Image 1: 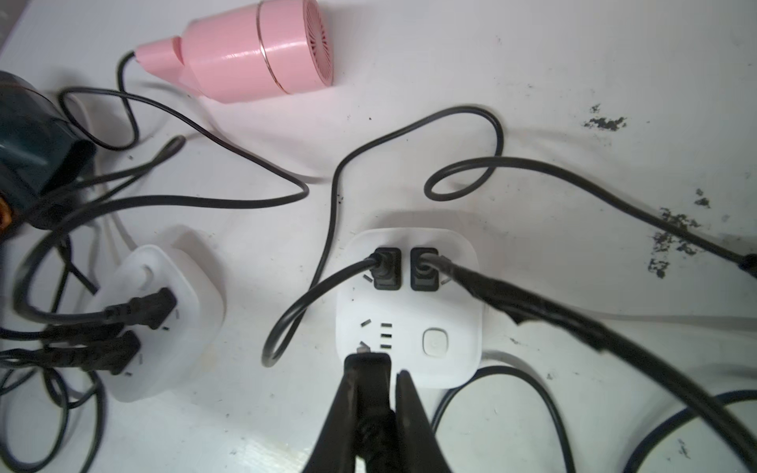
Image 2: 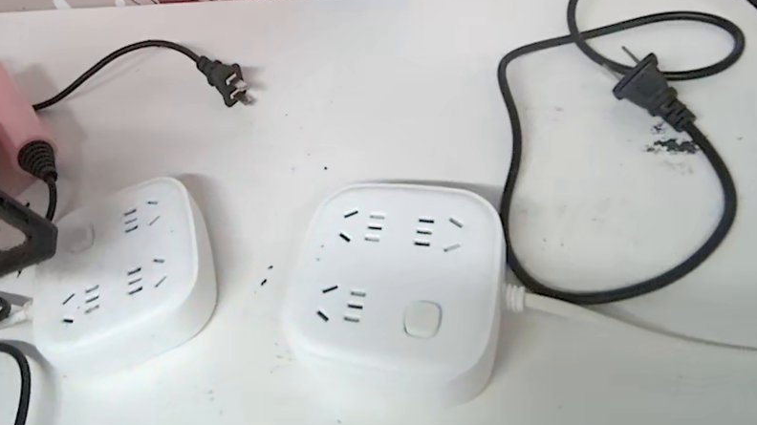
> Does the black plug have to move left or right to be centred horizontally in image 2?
Left.
